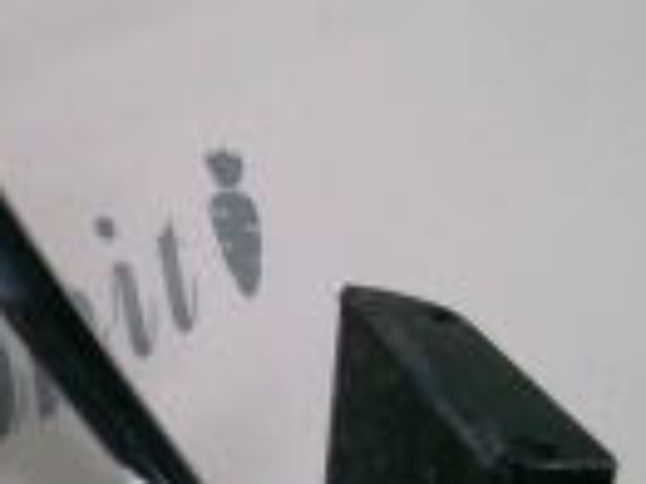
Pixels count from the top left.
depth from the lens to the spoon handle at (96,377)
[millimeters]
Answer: Somewhere near 103 mm.
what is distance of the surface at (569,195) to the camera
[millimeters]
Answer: Close to 195 mm.
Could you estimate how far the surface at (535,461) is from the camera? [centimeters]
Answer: It's 7.7 cm away.
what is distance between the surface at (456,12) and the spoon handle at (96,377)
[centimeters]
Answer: Around 10.6 cm, point to point.
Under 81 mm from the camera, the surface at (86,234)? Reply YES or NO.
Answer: NO
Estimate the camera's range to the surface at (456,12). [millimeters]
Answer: Looks like 187 mm.
